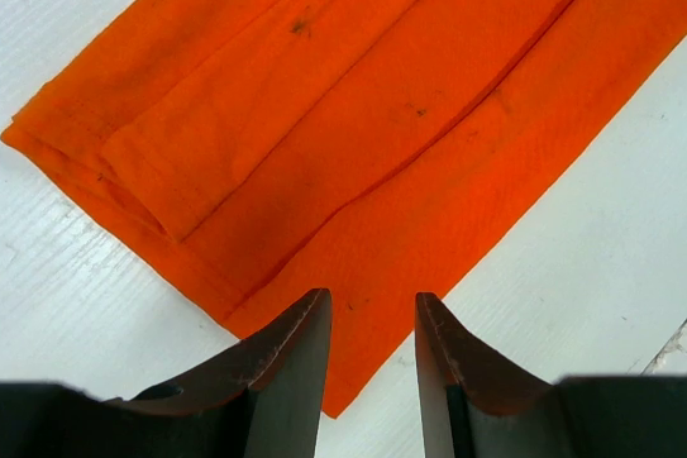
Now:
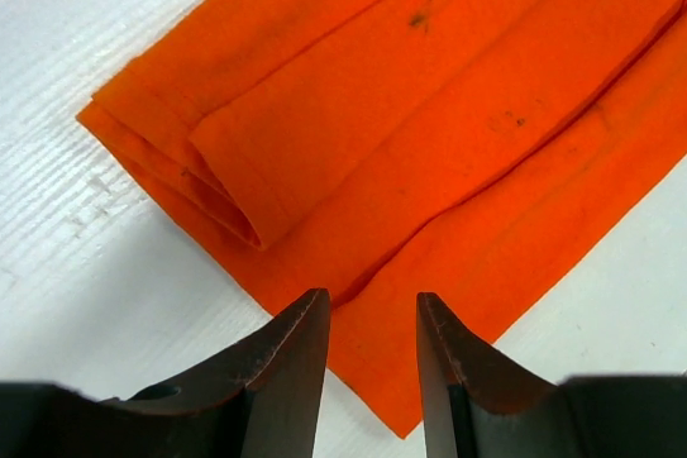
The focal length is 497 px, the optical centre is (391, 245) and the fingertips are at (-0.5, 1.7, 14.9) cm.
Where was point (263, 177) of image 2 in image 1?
[169, 178]
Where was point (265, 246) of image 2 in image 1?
[176, 238]
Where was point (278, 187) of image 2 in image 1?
[185, 186]
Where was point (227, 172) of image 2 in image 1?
[134, 178]
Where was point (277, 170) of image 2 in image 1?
[182, 172]
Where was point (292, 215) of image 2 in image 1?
[201, 211]
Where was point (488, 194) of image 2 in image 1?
[396, 181]
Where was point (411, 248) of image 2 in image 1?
[323, 235]
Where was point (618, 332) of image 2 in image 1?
[583, 306]
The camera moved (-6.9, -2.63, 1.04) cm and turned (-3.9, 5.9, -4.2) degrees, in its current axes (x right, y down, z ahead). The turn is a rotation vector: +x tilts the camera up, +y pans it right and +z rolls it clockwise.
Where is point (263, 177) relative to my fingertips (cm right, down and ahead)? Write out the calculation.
In image 1: (169, 178)
Lens distortion: small
Without the rotation = (169, 178) rotated by (3.9, -5.9, 4.2) degrees = (108, 119)
Shift in x = 108 - 263 = -155 px
Pixels from centre = 108 - 391 = -283 px
Depth = (focal length * move right - pixels from centre * move ahead) / shift = (497 * (-6.9) - (-283) * 1.04) / (-155) = (-3429.3 - (-294.32)) / (-155) = -3134.98 / (-155) = 20.2 cm
Right of the camera = (x - centre x) * depth / focal length = (263 - 391) * 20.2 / 497 = -5.2 cm
Down from the camera = (y - centre y) * depth / focal length = (177 - 245) * 20.2 / 497 = -2.8 cm
Offset = (right, down, depth) - fingertips = (-5.2, -2.8, 20.2) - (-0.5, 1.7, 14.9) = (-4.7, -4.5, 5.3) cm
Would the fingertips close on that exact spot? no
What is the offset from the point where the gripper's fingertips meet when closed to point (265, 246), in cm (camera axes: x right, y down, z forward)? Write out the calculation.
In image 1: (176, 238)
Lens distortion: small
Without the rotation = (176, 238) rotated by (3.9, -5.9, 4.2) degrees = (114, 184)
Shift in x = 114 - 265 = -151 px
Pixels from centre = 114 - 391 = -277 px
Depth = (focal length * move right - pixels from centre * move ahead) / shift = (497 * (-6.9) - (-277) * 1.04) / (-151) = (-3429.3 - (-288.08)) / (-151) = -3141.22 / (-151) = 20.8 cm
Right of the camera = (x - centre x) * depth / focal length = (265 - 391) * 20.8 / 497 = -5.3 cm
Down from the camera = (y - centre y) * depth / focal length = (246 - 245) * 20.8 / 497 = 0.0 cm
Offset = (right, down, depth) - fingertips = (-5.3, 0.0, 20.8) - (-0.5, 1.7, 14.9) = (-4.8, -1.7, 5.9) cm
Would the fingertips close on that exact spot? no
